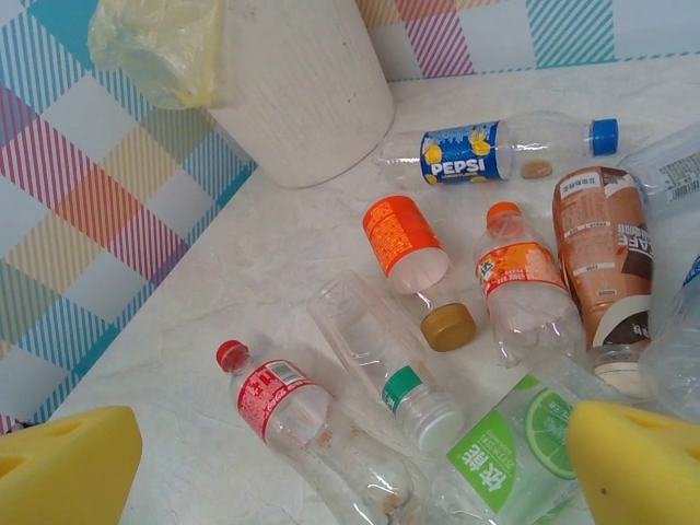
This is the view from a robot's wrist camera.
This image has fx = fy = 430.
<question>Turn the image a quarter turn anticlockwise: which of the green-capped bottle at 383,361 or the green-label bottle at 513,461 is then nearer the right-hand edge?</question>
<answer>the green-label bottle</answer>
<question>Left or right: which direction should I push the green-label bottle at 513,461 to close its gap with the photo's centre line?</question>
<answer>left</answer>
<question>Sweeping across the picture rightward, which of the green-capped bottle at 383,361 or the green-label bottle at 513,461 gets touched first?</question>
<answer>the green-capped bottle</answer>
